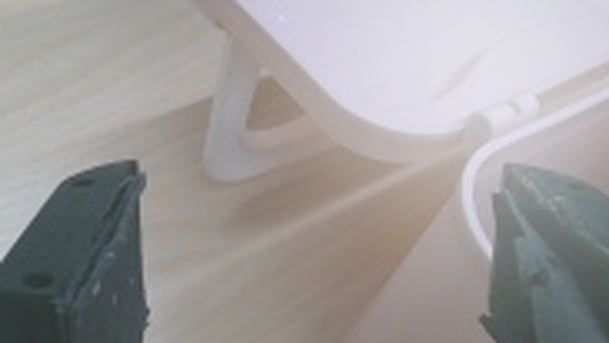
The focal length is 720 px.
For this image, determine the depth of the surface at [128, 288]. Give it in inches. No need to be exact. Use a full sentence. The distance between the lens and the surface at [128, 288] is 3 inches.
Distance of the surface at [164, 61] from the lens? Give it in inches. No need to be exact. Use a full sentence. The surface at [164, 61] lies at roughly 14 inches from the camera.
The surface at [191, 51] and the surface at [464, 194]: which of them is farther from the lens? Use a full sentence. Depth comparison of the surface at [191, 51] and the surface at [464, 194]: the farther is the surface at [191, 51].
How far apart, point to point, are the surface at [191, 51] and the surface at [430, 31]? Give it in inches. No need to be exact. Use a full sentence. Going straight from the surface at [191, 51] to the surface at [430, 31] covers 5 inches.
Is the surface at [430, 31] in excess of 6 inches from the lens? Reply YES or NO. YES
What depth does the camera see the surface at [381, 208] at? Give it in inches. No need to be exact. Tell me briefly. The depth of the surface at [381, 208] is 13 inches.
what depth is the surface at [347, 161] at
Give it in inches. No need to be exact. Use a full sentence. Along the camera's viewing axis, the surface at [347, 161] is 14 inches out.
